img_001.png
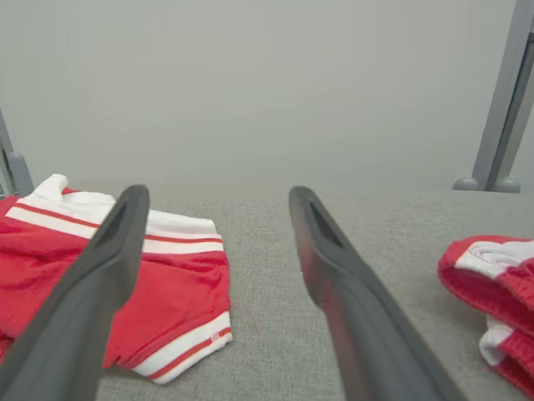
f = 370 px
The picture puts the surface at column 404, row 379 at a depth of 5.8 centimetres.
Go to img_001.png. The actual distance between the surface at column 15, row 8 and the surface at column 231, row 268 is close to 69.4 centimetres.
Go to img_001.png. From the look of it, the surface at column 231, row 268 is 28.1 centimetres from the camera.
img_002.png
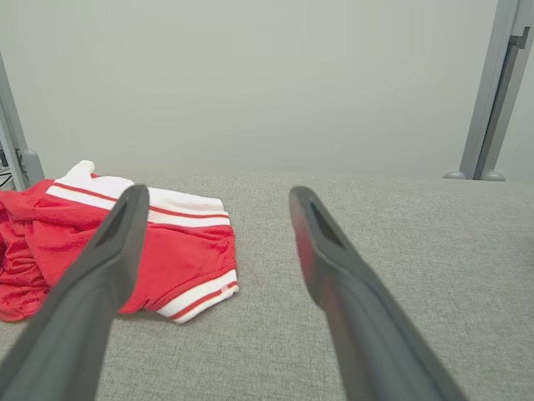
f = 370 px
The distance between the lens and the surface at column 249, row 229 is 34.0 centimetres.
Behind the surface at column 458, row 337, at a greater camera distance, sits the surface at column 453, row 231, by 9.6 centimetres.
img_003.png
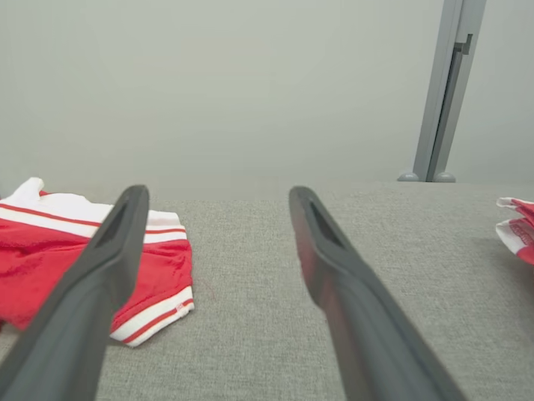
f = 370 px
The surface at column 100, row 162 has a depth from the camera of 76.5 centimetres.
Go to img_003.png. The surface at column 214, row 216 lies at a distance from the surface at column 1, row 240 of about 18.7 centimetres.
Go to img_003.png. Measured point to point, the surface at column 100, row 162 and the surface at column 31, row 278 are 57.2 centimetres apart.
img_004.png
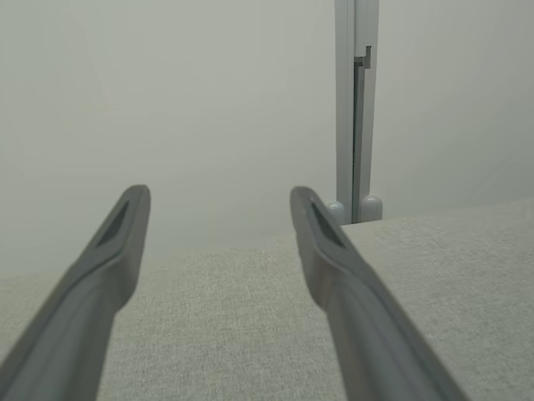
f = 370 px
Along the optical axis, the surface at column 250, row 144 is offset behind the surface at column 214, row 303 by 31.4 centimetres.
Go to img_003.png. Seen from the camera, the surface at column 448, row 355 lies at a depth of 23.7 centimetres.
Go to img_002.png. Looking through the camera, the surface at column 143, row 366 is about 22.3 centimetres away.
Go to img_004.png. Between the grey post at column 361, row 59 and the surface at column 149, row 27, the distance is 32.6 centimetres.
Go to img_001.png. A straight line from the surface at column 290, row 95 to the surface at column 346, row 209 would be 34.0 centimetres long.
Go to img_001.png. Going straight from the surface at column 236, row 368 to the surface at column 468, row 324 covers 14.3 centimetres.
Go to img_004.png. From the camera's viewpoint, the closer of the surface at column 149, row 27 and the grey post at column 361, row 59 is the surface at column 149, row 27.
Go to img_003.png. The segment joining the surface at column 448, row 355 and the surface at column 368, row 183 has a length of 25.1 centimetres.
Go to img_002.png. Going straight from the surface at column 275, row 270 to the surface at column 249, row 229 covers 6.0 centimetres.
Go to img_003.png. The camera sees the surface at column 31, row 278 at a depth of 24.6 centimetres.
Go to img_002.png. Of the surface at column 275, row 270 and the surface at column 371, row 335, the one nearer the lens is the surface at column 371, row 335.
